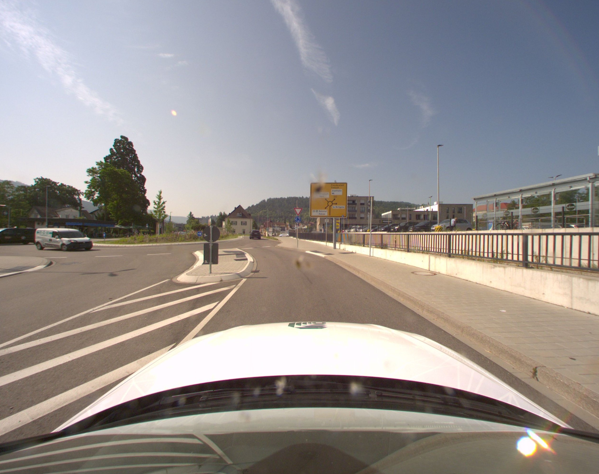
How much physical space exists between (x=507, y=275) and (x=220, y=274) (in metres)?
7.97

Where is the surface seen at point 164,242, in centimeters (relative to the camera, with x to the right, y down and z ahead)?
(-1465, 63, 2550)

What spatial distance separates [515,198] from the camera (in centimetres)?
1625

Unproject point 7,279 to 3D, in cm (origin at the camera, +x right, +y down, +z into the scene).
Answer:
(-1049, 151, 856)

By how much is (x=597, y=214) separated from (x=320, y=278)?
13491 mm

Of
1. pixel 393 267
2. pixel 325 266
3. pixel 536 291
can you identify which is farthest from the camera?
pixel 325 266

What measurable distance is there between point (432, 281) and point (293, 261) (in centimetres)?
700

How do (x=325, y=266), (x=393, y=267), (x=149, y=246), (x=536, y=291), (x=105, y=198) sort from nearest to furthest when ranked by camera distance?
(x=536, y=291), (x=393, y=267), (x=325, y=266), (x=149, y=246), (x=105, y=198)

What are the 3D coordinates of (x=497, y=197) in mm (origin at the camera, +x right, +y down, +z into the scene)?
(13566, -2674, 15556)

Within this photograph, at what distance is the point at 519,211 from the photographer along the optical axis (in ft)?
45.5

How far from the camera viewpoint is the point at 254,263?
11406 mm

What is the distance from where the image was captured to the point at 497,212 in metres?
15.6

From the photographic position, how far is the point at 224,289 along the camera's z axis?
6369mm

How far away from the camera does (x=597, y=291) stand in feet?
12.4

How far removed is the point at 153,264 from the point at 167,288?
658 cm

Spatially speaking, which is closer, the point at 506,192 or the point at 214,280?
the point at 214,280

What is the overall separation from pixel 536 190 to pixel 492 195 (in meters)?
4.51

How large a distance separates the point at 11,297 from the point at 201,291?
4827mm

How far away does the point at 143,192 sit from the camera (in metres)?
69.8

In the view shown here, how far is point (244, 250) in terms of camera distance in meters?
19.4

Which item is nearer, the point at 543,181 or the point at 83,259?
the point at 543,181

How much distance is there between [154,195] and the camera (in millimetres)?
32365
